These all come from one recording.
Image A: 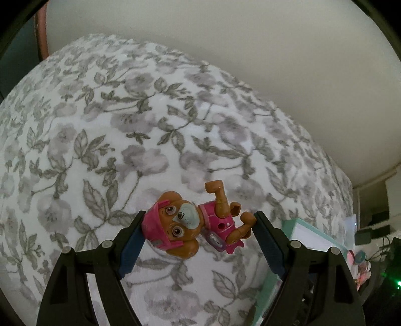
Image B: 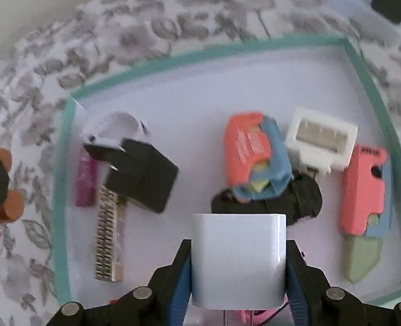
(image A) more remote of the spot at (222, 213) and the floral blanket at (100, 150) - The floral blanket at (100, 150).
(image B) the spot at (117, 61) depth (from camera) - 29 cm.
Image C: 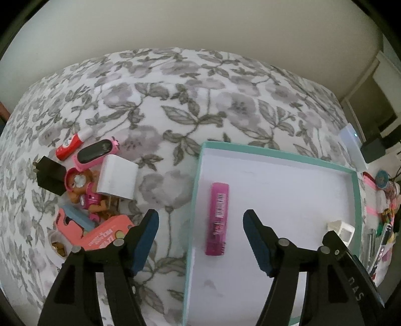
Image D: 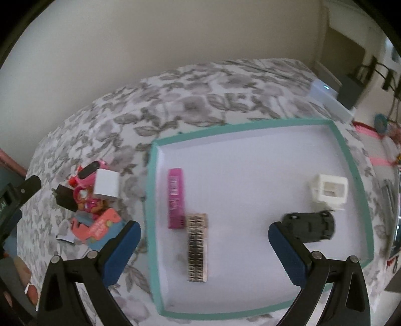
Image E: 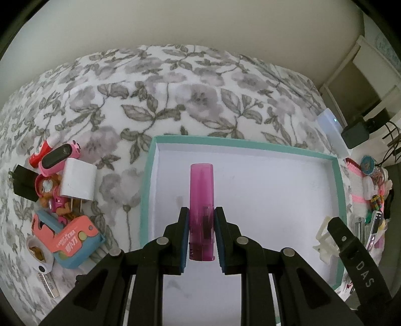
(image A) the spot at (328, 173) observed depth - 34 cm.
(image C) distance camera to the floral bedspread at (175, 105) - 22 cm.
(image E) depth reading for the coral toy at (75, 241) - 11 cm.
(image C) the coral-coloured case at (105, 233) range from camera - 13 cm.
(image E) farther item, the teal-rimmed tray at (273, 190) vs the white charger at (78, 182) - The teal-rimmed tray.
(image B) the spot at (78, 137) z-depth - 25 cm.
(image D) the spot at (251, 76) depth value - 29 cm.
